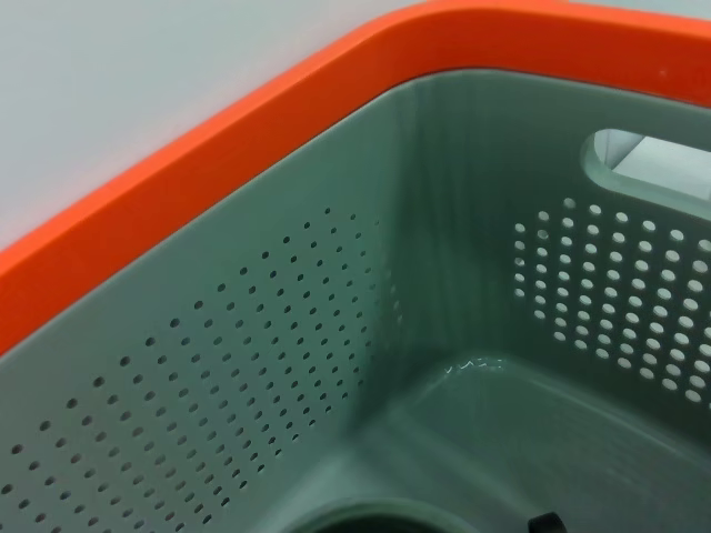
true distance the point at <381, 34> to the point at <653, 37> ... 3.5 inches
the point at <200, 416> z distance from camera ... 10.3 inches
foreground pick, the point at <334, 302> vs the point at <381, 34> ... the point at <381, 34>
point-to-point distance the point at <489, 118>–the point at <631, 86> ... 2.2 inches
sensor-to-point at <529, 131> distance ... 10.1 inches
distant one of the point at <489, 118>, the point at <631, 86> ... the point at <489, 118>
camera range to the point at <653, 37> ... 8.1 inches
